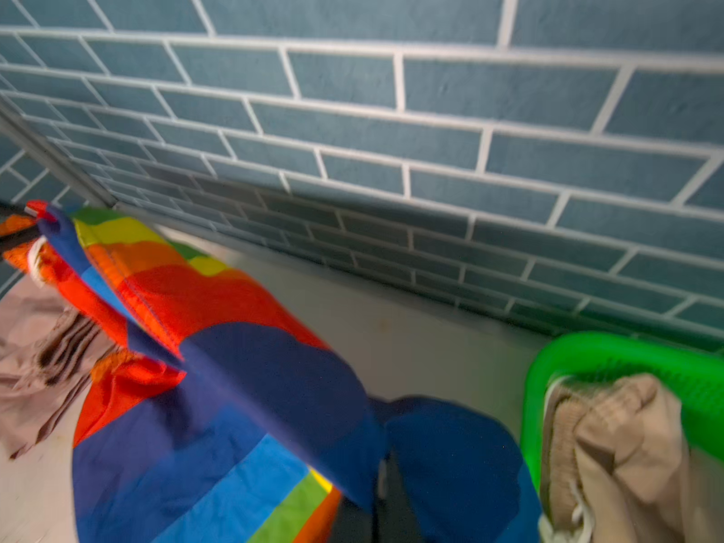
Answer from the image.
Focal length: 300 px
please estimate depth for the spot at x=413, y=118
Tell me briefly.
Looks like 237mm.
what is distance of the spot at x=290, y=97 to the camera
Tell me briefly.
Around 271mm.
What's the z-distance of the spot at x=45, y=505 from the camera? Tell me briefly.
Close to 393mm.
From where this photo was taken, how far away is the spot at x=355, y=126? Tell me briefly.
Around 267mm.
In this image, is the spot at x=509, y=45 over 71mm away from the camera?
yes
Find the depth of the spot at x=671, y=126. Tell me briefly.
170mm.
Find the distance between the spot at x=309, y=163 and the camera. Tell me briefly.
The depth is 331mm.
